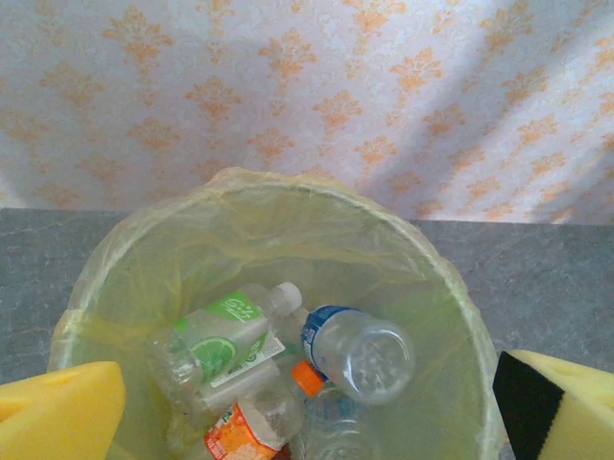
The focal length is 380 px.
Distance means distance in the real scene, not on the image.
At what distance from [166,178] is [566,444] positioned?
0.518 m

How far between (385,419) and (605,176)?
58.3cm

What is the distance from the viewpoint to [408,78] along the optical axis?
417 millimetres

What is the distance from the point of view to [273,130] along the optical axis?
463 mm

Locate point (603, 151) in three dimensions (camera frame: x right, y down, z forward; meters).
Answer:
(0.454, -0.119, 0.563)

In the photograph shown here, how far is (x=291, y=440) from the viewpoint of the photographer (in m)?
0.361

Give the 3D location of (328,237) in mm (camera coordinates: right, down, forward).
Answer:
(23, 5, 327)

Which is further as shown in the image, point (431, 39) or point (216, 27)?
point (431, 39)

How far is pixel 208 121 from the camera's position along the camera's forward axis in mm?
440

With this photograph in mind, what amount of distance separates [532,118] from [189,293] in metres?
0.476

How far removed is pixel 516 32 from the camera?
0.381 metres

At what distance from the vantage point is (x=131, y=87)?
392 millimetres

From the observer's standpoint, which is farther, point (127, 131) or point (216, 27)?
point (127, 131)

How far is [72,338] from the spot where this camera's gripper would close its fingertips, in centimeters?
17.2

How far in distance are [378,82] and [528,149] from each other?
0.901 feet

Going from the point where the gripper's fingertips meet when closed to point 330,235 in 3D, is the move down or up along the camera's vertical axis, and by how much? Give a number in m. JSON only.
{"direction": "up", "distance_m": 0.031}

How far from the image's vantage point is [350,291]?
37.1cm

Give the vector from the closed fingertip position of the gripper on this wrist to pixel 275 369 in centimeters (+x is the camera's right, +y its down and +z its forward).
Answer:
(-2.8, 10.3, 28.1)

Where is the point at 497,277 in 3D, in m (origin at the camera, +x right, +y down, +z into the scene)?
(0.334, 0.080, 0.641)

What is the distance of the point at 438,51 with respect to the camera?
392mm

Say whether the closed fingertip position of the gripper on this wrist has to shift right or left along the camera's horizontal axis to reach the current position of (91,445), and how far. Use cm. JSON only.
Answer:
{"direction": "left", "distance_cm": 4.7}

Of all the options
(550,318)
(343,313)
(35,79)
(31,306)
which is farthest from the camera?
(550,318)

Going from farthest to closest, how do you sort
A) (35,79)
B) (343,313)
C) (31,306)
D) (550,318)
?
1. (550,318)
2. (31,306)
3. (35,79)
4. (343,313)

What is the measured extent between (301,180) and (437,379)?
18.3 centimetres

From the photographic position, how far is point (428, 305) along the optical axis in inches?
11.34

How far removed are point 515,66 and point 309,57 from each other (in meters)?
0.234

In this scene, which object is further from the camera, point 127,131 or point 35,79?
point 127,131
